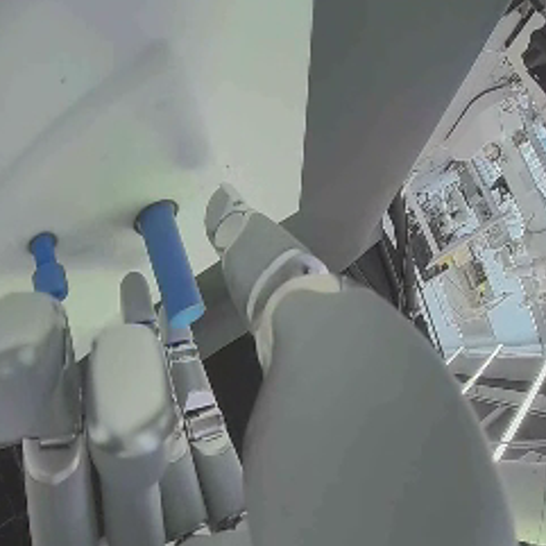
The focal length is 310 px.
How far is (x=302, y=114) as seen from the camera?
14.8 cm

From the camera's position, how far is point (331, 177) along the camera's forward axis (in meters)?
0.233

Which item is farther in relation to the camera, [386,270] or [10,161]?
[386,270]

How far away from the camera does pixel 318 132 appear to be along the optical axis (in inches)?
6.68

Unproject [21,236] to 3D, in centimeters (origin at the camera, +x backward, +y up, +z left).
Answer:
(-9.3, 1.5, 9.4)

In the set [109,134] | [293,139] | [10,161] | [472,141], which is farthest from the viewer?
[472,141]

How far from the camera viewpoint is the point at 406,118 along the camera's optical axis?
21.2 cm

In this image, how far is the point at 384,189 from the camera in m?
0.333

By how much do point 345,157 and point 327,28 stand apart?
110 millimetres

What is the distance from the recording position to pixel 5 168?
7.1 cm

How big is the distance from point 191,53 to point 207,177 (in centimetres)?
6.1

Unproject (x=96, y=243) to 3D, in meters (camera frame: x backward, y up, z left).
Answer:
(-0.127, 0.013, 0.080)

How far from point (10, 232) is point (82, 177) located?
3.2cm

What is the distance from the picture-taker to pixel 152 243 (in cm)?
12.7

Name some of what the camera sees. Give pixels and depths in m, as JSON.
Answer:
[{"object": "blue peg", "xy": [166, 268], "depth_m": 0.125}]

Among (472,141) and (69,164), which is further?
(472,141)

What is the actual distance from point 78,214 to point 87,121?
0.037 meters

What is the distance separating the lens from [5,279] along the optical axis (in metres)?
0.100
